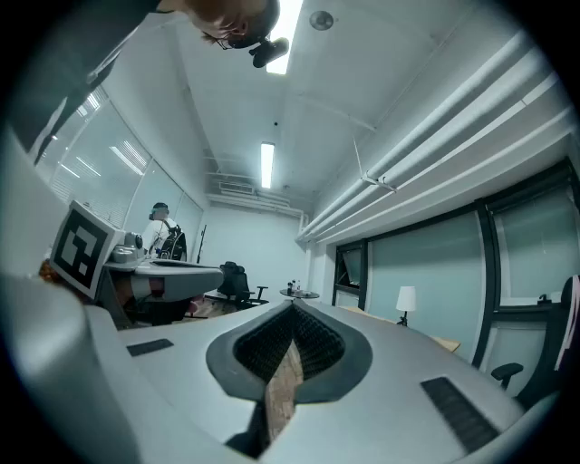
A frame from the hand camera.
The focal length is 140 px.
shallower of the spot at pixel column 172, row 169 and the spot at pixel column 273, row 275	spot at pixel column 172, row 169
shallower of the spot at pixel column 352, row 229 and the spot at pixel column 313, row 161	spot at pixel column 352, row 229
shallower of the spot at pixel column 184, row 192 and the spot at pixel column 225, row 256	spot at pixel column 184, row 192
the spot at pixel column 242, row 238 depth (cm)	363
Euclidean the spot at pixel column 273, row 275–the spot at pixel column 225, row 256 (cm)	139
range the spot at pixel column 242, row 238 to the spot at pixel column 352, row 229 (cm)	279
